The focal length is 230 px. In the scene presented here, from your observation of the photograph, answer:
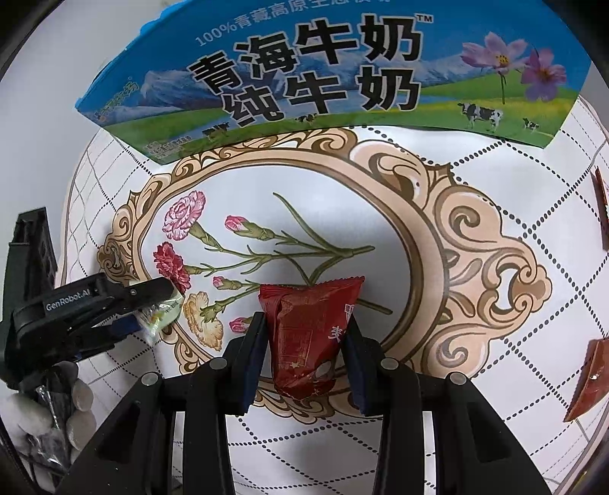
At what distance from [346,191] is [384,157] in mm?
31

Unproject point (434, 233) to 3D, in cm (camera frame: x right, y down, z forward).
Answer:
(7.2, -1.2, 11.3)

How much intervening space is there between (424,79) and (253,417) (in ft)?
0.765

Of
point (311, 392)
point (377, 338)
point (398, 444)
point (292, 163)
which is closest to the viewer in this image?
point (398, 444)

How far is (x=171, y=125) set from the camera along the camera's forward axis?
0.128m

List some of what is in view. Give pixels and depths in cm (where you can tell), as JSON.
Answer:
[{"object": "carnation medallion", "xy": [244, 251], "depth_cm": 15.0}, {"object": "dark red snack packet", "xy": [310, 339], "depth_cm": 9.8}, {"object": "patterned tablecloth", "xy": [520, 393]}]

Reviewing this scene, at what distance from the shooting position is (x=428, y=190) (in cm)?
11.5

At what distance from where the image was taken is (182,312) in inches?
6.53

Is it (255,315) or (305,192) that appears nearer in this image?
(255,315)

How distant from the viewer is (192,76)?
3.45 inches

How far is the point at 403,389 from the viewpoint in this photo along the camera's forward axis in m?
0.062

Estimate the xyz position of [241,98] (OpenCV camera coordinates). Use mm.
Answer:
(-35, -90, 109)

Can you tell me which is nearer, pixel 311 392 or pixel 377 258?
pixel 311 392

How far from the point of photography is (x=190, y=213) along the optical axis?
16.7cm

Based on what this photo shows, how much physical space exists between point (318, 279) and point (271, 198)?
0.059m

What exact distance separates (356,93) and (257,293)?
0.430 feet

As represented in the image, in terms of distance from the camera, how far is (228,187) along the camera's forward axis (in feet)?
0.518

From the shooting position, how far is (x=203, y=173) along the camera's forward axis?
166 millimetres
